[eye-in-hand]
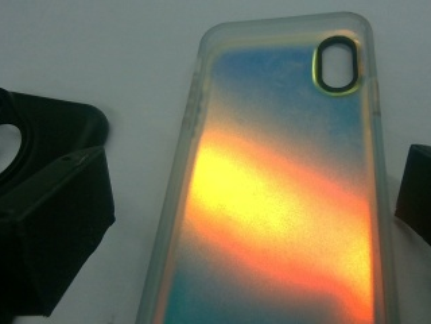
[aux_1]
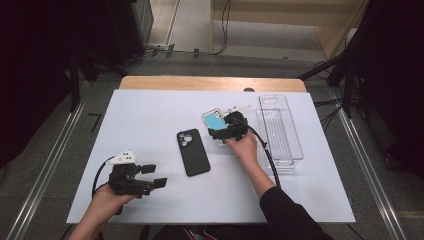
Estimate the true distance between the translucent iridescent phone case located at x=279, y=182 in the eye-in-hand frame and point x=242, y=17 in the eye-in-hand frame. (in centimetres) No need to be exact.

10

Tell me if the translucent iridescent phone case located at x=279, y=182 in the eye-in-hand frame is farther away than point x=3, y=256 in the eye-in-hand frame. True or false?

true

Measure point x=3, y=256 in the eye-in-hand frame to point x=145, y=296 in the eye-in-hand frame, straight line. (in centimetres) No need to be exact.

5

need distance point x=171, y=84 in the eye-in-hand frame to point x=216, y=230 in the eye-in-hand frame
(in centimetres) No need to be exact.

7

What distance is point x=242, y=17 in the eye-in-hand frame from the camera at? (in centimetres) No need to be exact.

15

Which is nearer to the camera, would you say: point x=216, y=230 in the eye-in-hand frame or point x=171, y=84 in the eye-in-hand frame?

point x=216, y=230 in the eye-in-hand frame

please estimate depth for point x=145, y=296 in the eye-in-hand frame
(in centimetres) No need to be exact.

10

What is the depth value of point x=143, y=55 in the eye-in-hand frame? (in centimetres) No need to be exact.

16

